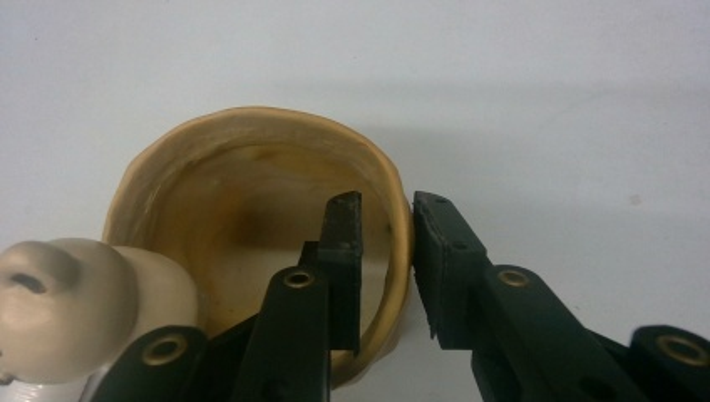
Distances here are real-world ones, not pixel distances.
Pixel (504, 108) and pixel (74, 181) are 22.1 cm apart.
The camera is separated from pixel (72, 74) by 21.7 cm.
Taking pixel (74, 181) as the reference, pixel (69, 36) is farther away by 3.4 cm.
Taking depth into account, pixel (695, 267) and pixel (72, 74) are 32.0 cm apart.
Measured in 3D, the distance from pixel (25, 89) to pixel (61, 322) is 23.6 cm.
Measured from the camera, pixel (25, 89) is 22.0 cm away.
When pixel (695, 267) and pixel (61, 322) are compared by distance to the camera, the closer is pixel (61, 322).
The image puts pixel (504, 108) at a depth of 16.0 cm.
